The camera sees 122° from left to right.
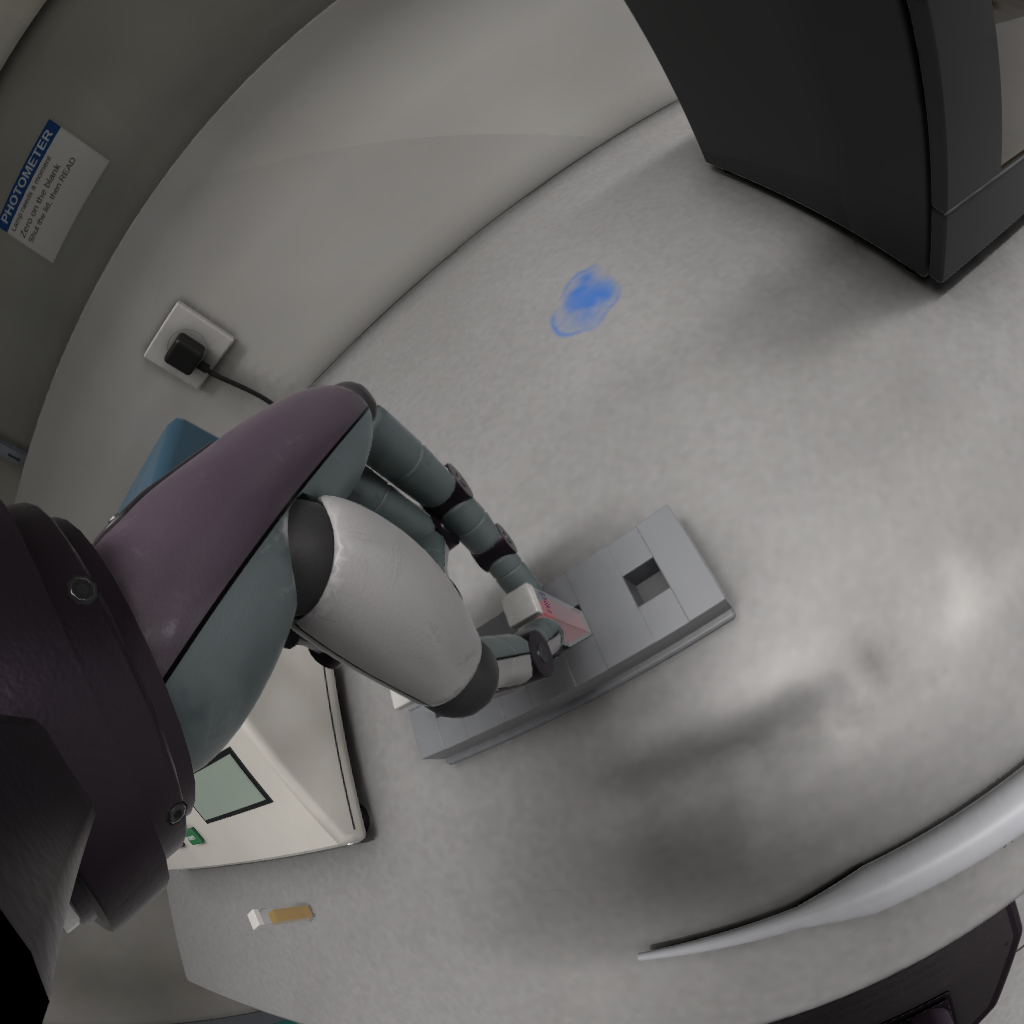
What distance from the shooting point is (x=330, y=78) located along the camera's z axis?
11.48 inches

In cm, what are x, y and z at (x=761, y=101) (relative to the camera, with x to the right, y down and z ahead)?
(15.0, -24.6, 18.6)

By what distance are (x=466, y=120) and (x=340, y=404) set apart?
44.6 centimetres

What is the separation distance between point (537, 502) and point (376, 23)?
45.7 centimetres

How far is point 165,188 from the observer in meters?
0.306

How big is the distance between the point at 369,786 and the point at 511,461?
0.233 m

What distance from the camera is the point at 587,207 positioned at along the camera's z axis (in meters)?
0.380

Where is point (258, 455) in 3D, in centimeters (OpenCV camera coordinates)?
(-4.6, -1.0, 7.8)

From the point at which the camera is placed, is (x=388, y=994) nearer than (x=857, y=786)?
No

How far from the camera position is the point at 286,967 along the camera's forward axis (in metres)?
0.238

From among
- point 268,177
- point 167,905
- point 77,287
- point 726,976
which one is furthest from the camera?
point 167,905

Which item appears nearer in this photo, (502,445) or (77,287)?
(502,445)

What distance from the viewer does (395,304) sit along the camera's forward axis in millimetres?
507

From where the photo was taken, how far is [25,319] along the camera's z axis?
0.362 m

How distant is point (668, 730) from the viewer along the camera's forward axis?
0.626 ft

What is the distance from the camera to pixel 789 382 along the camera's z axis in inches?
8.56

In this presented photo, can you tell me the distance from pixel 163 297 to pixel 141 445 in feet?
0.720

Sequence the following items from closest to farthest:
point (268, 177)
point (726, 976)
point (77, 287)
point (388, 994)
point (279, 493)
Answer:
point (279, 493)
point (726, 976)
point (388, 994)
point (268, 177)
point (77, 287)

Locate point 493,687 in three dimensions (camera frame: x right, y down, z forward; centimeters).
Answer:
(-0.5, 4.3, 11.3)

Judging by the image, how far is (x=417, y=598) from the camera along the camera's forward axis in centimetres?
9.0

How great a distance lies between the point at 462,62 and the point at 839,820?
60.7cm

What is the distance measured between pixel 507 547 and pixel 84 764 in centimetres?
15.9

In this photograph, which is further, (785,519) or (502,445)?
(502,445)
